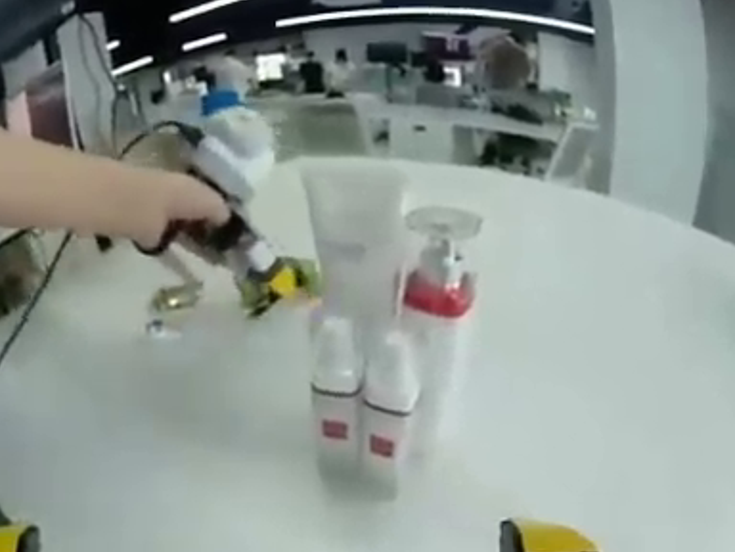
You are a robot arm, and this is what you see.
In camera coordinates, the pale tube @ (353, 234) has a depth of 23.3 cm.
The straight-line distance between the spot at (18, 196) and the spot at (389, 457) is 30.5 cm.
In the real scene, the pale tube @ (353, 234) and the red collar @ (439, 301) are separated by 6.1 cm, point to point.
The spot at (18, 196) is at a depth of 20.3 cm.
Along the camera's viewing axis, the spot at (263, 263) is 36.3 cm out.
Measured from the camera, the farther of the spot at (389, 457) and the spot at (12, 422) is the spot at (12, 422).
